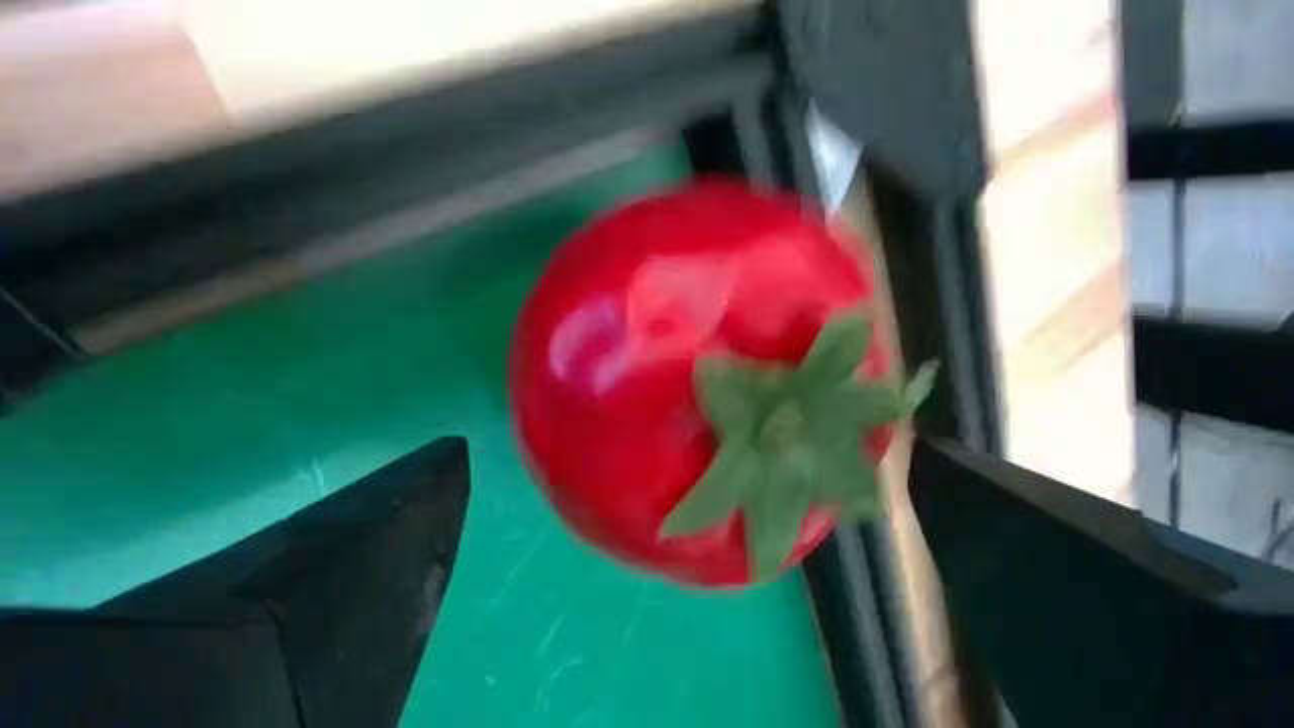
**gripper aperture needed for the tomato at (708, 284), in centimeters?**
Close to 6 centimeters.

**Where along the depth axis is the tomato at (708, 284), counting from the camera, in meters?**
The tomato at (708, 284) sits about 0.10 meters away.

